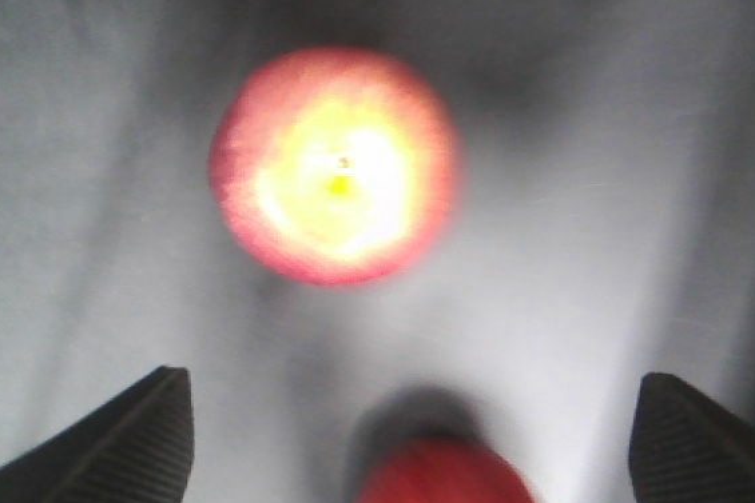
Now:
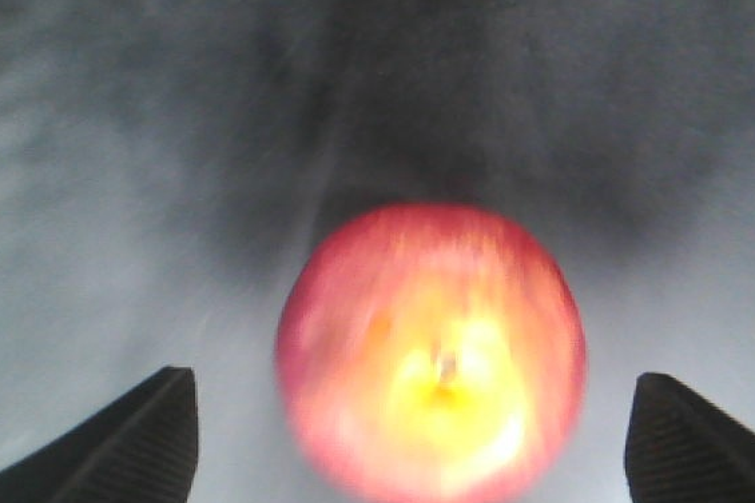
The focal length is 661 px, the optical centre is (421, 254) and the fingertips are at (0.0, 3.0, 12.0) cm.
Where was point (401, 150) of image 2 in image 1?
[313, 14]
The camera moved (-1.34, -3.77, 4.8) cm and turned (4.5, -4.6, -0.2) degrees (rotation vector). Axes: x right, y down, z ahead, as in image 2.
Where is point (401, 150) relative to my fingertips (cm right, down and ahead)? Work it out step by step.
In image 1: (313, 14)
Lens distortion: small
With the camera's turn undone = (313, 14) rotated by (-4.5, 4.6, 0.2) degrees = (370, 73)
Shift in y = 73 - 150 = -77 px
Pixels from centre = 73 - 254 = -181 px
Depth = (focal length · move down - pixels from centre · move ahead) / shift = (661 · (-3.77) - (-181) · 4.8) / (-77) = (-2491.97 - (-868.8)) / (-77) = -1623.17 / (-77) = 21.1 cm
Right of the camera = (x - centre x) · depth / focal length = (401 - 421) · 21.1 / 661 = -0.6 cm
Down from the camera = (y - centre y) · depth / focal length = (150 - 254) · 21.1 / 661 = -3.3 cm
From the fingertips = (right, down, depth) - fingertips = (-0.6, -3.3, 21.1) - (0.0, 3.0, 12.0) = (-0.6, -6.3, 9.1) cm
Between the fingers? no
